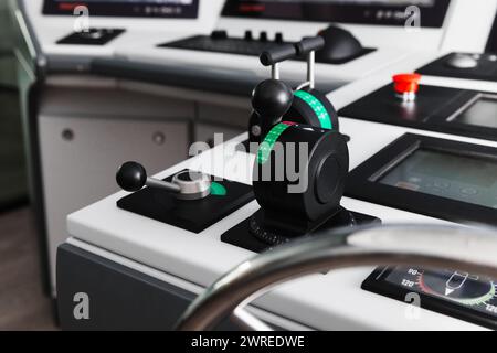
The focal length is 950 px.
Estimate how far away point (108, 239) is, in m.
1.304
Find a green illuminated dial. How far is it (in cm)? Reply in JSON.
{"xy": [271, 141], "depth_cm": 121.4}
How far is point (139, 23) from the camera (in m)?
2.718
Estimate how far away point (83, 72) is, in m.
2.434
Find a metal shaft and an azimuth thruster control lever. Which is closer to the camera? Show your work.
Metal shaft: at (312, 68), depth ≈ 155.5 cm
Azimuth thruster control lever: at (294, 170), depth ≈ 119.0 cm
Compare the depths: 119.0 < 155.5
Closer: azimuth thruster control lever
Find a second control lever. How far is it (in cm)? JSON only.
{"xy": [176, 186], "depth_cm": 132.8}
